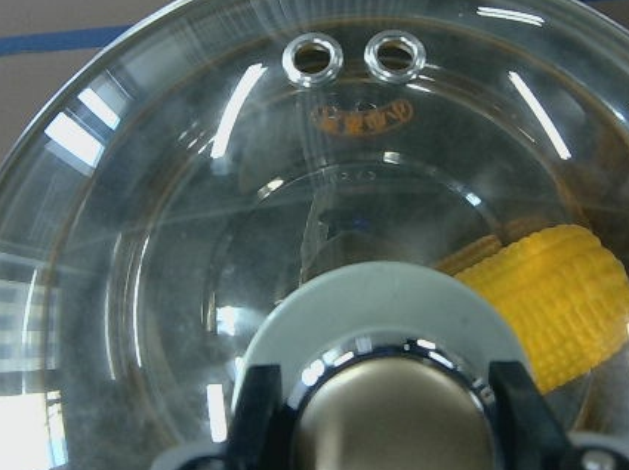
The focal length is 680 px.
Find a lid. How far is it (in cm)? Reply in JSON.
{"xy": [320, 114], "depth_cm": 25.2}
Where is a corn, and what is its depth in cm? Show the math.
Position in the image: (560, 288)
Opposite edges: (516, 241), (604, 358)
Size in pixels = sqrt((604 - 516)^2 + (358 - 241)^2) = 146 px
Actual size: about 4.8 cm
Depth = focal length * actual size / size in pixels = 680 * 4.8 / 146 = 22.4 cm
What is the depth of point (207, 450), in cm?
11.8
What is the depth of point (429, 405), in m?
0.131
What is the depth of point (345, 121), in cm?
25.5
